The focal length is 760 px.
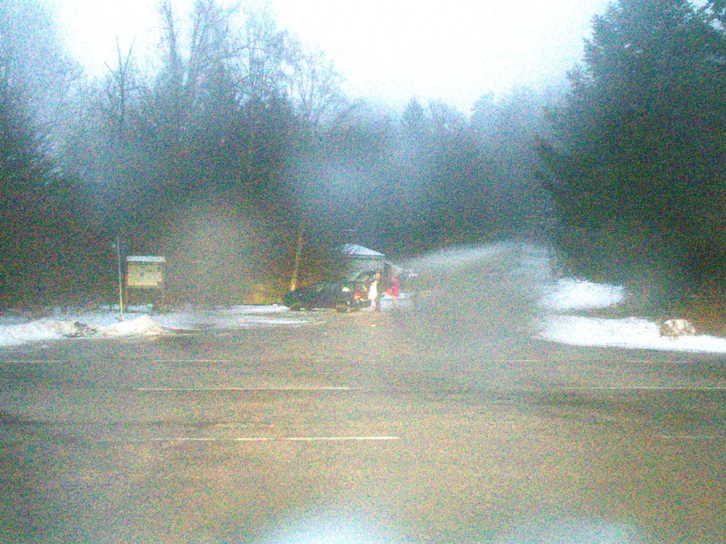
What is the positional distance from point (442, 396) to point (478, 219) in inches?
2157

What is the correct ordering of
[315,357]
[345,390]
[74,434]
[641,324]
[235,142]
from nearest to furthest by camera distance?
[74,434], [345,390], [315,357], [641,324], [235,142]

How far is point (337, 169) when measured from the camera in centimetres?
4207

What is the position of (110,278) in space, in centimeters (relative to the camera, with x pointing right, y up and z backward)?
(-973, -25, -2989)

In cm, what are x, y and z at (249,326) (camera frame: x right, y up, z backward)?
(-373, -173, -2545)

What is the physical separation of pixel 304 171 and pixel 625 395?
1195 inches

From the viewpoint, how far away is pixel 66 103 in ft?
84.8

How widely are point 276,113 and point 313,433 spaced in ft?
96.8

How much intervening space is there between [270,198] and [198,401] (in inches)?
1077

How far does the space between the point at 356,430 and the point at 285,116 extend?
100 ft

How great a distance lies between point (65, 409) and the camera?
913 centimetres

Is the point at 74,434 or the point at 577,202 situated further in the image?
the point at 577,202

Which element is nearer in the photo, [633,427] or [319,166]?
[633,427]

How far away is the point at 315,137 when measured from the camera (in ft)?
134

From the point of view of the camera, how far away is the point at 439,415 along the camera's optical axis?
869 cm

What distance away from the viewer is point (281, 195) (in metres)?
36.3

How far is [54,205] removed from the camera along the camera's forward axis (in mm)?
26191

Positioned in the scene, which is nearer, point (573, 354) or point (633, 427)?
point (633, 427)

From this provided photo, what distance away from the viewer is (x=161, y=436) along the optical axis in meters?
7.56

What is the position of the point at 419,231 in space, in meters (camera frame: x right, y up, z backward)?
(5.09, 3.41, -68.09)

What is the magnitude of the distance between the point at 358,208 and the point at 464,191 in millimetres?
26187

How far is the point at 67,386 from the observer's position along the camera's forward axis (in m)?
10.8

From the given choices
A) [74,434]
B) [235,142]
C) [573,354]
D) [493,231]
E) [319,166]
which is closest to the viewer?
[74,434]
